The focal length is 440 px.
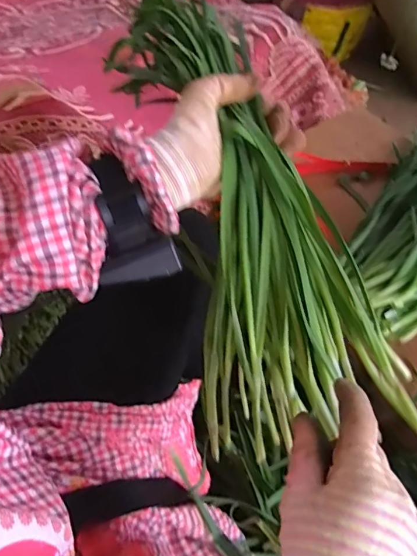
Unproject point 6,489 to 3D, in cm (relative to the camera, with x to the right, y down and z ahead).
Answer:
(-12.5, 13.0, 27.6)

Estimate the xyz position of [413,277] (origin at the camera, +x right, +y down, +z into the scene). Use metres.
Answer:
(0.248, -0.001, 0.521)

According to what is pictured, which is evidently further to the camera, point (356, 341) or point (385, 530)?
point (356, 341)

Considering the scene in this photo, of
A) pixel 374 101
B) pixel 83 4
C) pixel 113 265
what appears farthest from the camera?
pixel 374 101

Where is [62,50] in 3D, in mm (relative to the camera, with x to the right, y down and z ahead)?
(-270, -420, 801)

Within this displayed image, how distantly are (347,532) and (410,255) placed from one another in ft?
1.283

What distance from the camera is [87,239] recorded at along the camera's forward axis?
319 millimetres

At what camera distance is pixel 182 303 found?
591mm

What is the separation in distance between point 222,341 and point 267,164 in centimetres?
15.7

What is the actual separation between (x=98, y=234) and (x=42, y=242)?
0.047 meters

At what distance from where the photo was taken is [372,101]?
1.276 metres

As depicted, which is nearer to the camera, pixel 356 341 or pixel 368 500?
pixel 368 500

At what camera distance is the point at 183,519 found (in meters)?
0.424

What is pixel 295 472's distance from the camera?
0.277 meters

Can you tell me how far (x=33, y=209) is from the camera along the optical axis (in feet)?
0.934

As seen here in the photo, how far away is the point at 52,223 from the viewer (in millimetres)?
288

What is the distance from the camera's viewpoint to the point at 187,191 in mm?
346

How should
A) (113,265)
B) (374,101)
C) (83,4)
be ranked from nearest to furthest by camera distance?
(113,265) < (83,4) < (374,101)

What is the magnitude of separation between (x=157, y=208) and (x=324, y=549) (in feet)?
0.806

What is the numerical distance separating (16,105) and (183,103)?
0.279 m

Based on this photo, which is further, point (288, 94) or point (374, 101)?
point (374, 101)

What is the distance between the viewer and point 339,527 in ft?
0.791

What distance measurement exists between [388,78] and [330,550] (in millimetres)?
1289
